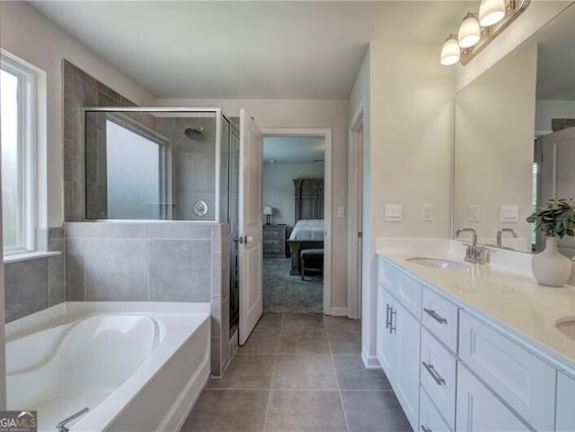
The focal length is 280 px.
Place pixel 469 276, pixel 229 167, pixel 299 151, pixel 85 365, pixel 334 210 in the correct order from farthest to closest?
pixel 299 151 > pixel 334 210 > pixel 229 167 > pixel 85 365 > pixel 469 276

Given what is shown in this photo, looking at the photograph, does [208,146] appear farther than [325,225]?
No

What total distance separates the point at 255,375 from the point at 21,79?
7.93ft

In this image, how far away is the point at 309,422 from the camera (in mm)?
1502

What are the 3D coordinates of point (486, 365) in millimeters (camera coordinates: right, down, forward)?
(612, 456, 816)

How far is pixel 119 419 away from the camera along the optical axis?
101cm

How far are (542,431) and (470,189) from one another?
1.50 metres

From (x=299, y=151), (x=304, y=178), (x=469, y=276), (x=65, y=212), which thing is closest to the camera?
(x=469, y=276)

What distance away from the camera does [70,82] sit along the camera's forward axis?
6.62 ft

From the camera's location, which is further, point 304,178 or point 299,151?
point 304,178

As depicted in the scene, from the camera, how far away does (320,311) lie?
3111 millimetres

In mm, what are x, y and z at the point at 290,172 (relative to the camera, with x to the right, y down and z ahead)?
(100, -1157, 7366)

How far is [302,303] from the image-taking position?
339 centimetres

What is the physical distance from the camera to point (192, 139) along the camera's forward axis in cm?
247

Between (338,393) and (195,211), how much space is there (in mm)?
1693

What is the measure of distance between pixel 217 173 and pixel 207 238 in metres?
0.60

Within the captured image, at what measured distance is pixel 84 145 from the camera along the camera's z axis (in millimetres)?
2142

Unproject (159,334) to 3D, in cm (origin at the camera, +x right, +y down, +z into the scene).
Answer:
(-76, 71, 168)

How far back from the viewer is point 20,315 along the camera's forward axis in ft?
5.49

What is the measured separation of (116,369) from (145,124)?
6.01 ft

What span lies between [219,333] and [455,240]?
5.86 feet

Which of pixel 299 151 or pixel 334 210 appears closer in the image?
pixel 334 210

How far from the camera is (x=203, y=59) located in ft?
7.48
